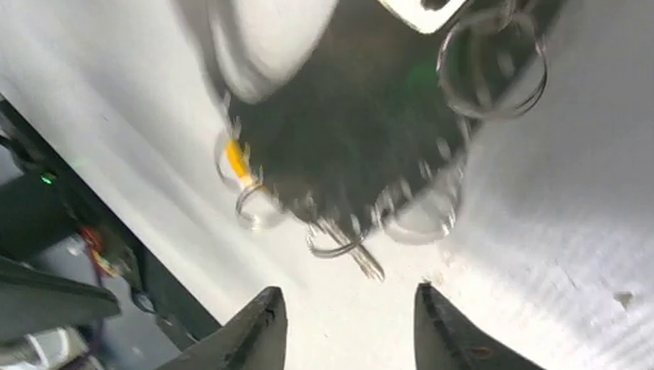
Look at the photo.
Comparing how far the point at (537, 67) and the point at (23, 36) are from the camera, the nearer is the point at (537, 67).
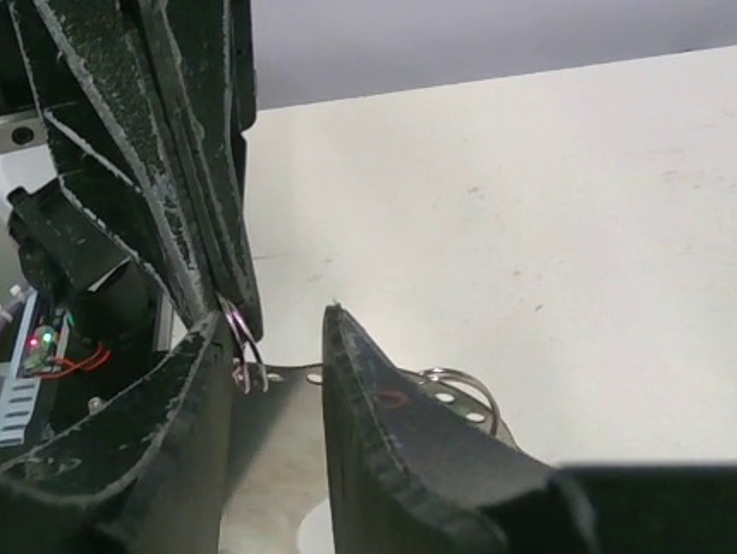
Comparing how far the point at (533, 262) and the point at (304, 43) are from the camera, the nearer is the point at (533, 262).
